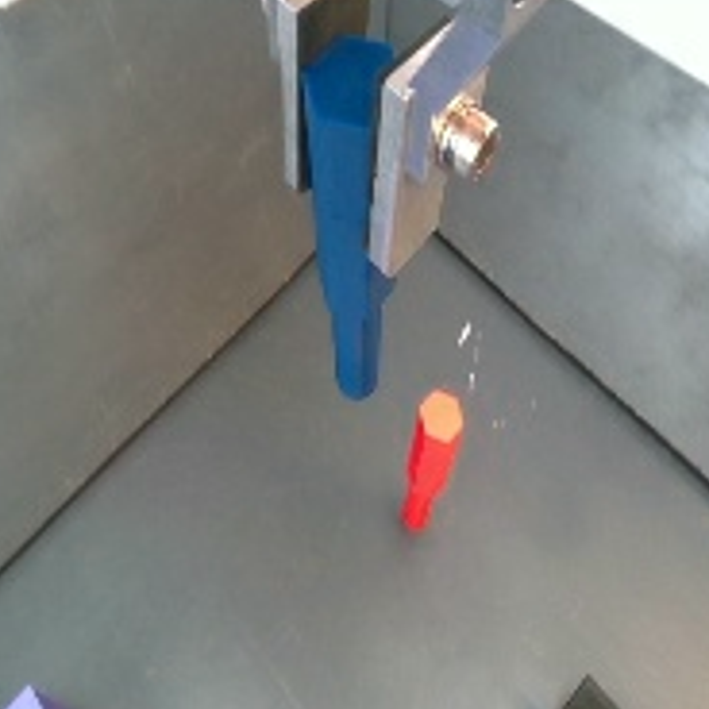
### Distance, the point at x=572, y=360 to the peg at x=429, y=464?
Straight line: 17.5 cm.

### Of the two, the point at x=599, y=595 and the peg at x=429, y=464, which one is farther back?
The point at x=599, y=595 is the farther one.

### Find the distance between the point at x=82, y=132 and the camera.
Close to 35.9 cm.

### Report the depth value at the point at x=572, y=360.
Somewhere near 44.5 cm.

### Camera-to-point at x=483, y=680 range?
Depth: 35.3 cm.

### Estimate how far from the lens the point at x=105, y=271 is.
Maybe 37.5 cm.

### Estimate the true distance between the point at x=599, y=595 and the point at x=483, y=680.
Just about 8.4 cm.

